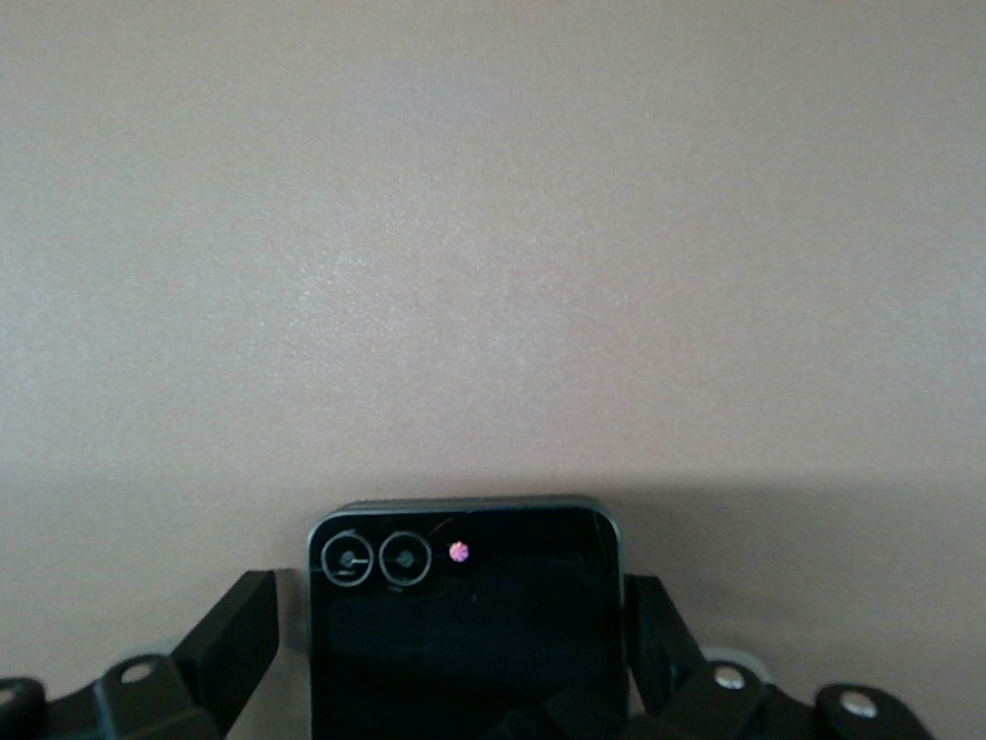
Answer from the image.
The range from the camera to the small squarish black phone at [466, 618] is 13 cm.
